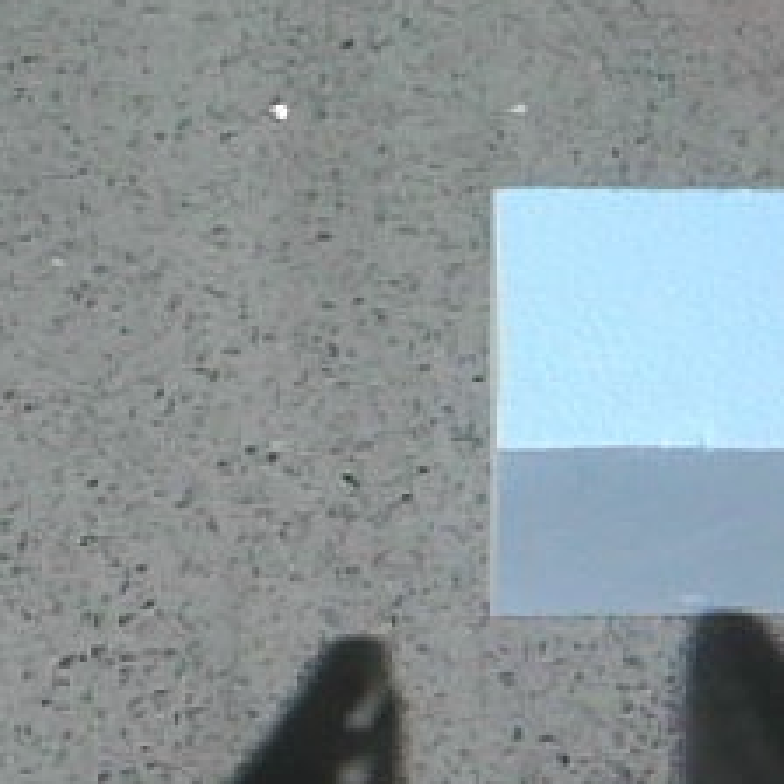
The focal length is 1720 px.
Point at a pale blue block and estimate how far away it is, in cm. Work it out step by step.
Pixel: (659, 334)
Edges: (663, 190), (663, 610)
Size in the image = 610 − 190 = 420 px
Physical size ≈ 8.1 cm
Distance = focal length × physical size / size in the image = 1720 × 8.1 / 420 = 33.2 cm
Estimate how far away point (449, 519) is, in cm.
35.0
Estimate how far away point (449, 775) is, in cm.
31.6
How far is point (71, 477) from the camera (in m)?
0.35
